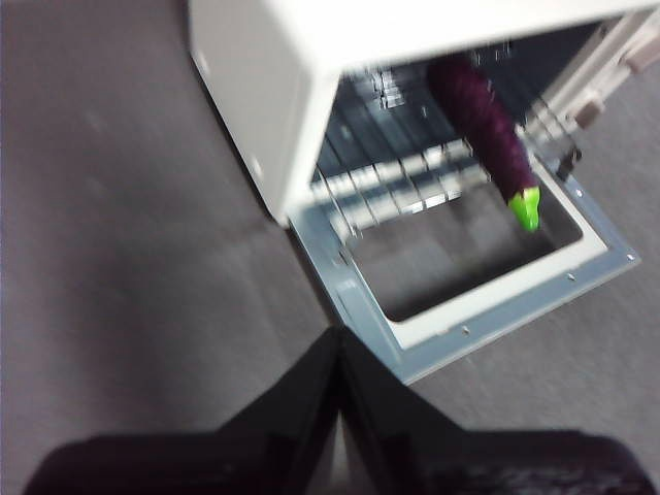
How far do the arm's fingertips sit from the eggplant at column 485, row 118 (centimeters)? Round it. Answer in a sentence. The eggplant at column 485, row 118 sits 31 cm from the gripper's fingertips.
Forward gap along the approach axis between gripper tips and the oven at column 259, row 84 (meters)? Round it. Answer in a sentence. The forward distance from the fingertips along the approach axis to the oven at column 259, row 84 is 0.23 m.
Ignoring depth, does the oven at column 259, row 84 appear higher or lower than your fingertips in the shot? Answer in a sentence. The oven at column 259, row 84 is higher in the shot.
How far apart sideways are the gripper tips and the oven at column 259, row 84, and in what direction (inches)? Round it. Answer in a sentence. The left/right displacement of the oven at column 259, row 84 relative to the tool tip is 2 in left.
